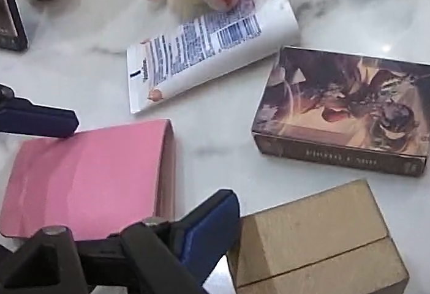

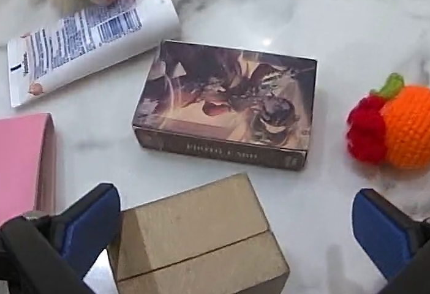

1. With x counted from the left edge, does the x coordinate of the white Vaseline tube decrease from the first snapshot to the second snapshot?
Yes
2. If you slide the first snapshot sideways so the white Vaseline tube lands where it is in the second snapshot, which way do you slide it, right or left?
Left
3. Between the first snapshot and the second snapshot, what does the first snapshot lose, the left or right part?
Right
